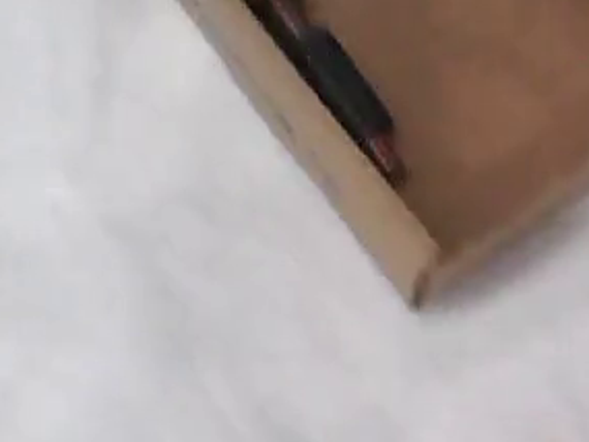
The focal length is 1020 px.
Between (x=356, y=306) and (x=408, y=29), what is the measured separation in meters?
0.081

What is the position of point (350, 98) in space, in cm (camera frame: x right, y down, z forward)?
(1.5, -3.3, 27.6)

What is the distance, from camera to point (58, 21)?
0.289 metres

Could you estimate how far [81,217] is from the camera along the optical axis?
0.271 metres

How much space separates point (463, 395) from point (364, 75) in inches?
3.62

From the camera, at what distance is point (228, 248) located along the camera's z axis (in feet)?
0.880

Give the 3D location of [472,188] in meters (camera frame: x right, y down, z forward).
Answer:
(0.048, -0.009, 0.274)

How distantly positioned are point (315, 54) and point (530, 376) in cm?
10.4

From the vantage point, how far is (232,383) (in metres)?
0.257

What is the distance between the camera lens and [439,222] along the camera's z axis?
27.1cm

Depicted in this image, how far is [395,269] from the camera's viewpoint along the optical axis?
0.828 feet

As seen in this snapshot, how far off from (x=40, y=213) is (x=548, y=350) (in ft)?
0.445

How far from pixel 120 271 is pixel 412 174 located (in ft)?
0.263

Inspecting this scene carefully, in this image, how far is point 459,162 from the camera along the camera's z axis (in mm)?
276

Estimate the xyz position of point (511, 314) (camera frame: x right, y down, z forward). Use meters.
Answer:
(0.057, 0.025, 0.262)

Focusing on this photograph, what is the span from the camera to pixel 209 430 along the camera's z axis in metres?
0.254

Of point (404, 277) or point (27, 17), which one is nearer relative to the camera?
point (404, 277)

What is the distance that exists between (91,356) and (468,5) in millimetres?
141

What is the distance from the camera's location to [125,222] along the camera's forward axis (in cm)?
27.1

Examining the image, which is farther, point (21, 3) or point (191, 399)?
point (21, 3)

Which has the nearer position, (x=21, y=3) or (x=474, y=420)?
(x=474, y=420)
